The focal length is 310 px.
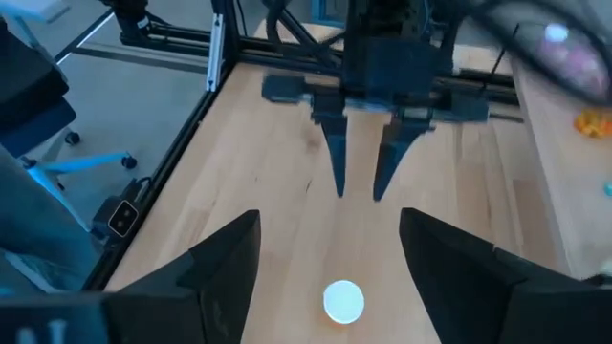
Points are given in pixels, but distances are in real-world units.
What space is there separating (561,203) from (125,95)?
225.0cm

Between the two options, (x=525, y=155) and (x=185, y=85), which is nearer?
(x=525, y=155)

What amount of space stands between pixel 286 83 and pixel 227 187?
0.310m

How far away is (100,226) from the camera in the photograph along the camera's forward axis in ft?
1.395

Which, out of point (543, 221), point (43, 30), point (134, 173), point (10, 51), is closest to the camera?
point (543, 221)

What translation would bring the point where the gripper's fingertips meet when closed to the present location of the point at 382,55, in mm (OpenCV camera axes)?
(40, -95, 95)

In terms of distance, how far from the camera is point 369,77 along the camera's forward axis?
219 millimetres

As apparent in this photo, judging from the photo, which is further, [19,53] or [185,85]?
[185,85]

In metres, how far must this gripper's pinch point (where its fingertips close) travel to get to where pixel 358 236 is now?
0.371

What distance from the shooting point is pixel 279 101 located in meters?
0.246

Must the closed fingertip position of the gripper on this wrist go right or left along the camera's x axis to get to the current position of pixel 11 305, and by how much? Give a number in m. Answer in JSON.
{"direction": "left", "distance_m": 0.042}

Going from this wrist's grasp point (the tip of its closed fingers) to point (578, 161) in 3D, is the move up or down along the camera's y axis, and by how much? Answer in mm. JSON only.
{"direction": "up", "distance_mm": 29}

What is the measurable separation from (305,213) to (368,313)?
0.169 m

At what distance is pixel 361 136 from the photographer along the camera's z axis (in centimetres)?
58.0

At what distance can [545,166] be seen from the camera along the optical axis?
0.357 metres

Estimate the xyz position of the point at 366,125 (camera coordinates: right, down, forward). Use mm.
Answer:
(118, -88, 596)

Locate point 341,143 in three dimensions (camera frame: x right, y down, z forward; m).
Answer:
(0.031, -0.023, 0.261)

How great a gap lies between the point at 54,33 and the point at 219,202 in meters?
2.888

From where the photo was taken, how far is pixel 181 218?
48.4cm

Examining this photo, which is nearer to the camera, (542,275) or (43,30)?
(542,275)

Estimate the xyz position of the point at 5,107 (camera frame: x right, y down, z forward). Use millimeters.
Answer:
(-976, -207, 992)

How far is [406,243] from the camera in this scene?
103mm

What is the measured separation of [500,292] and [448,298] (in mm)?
20

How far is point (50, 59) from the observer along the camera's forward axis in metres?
1.103

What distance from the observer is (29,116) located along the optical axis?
105.4 cm

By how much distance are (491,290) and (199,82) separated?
2.199 m

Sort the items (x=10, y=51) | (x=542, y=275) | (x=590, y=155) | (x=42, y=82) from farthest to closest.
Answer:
(x=10, y=51), (x=42, y=82), (x=590, y=155), (x=542, y=275)
